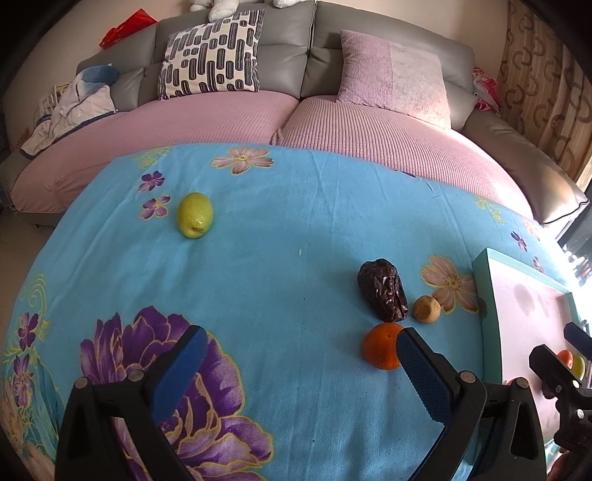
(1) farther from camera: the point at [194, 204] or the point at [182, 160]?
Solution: The point at [182, 160], it's more distant.
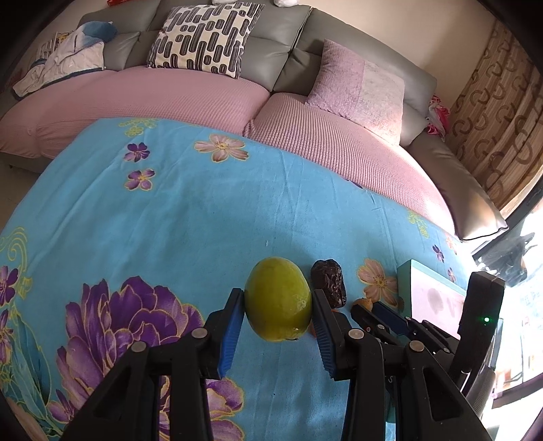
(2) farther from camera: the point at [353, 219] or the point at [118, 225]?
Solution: The point at [353, 219], it's more distant.
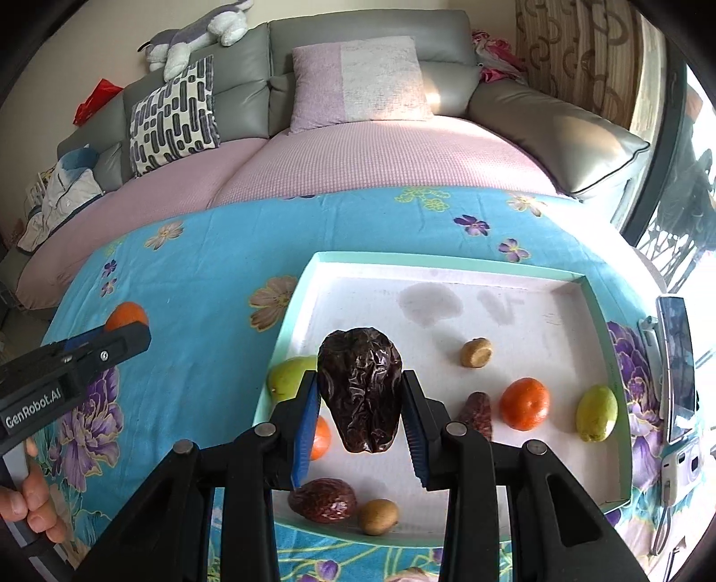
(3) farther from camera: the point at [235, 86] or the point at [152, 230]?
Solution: The point at [235, 86], it's more distant.
